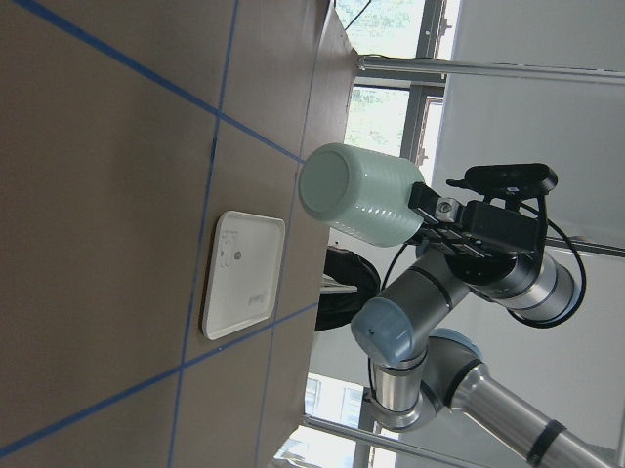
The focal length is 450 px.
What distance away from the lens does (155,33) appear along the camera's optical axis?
536 millimetres

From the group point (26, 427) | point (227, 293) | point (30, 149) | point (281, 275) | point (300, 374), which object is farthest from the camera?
point (300, 374)

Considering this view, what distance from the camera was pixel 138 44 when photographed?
20.13 inches

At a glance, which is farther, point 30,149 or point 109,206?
point 109,206

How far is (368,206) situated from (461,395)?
0.49 metres

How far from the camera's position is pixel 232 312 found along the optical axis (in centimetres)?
86.1

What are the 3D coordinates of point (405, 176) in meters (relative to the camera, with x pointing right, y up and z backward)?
(0.077, 0.049, -0.373)

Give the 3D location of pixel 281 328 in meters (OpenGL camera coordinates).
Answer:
(-0.079, -0.237, -1.162)

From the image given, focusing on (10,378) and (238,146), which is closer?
(10,378)

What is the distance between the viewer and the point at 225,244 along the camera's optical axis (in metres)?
0.79

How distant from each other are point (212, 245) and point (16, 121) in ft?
1.28

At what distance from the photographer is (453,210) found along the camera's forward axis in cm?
37.0

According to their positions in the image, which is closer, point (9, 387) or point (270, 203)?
point (9, 387)

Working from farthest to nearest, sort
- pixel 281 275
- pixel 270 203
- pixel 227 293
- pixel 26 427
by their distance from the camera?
pixel 281 275 → pixel 270 203 → pixel 227 293 → pixel 26 427

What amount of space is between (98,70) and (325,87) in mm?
779

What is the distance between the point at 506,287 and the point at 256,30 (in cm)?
58.4

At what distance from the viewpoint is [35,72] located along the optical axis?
0.40 meters

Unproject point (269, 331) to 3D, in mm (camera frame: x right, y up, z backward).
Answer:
(-103, -229, -1079)

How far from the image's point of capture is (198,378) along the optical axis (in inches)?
30.88

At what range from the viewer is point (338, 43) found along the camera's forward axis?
1211 millimetres

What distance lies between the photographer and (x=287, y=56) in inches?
35.82

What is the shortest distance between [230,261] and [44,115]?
1.469 feet

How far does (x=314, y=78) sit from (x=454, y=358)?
2.332 feet
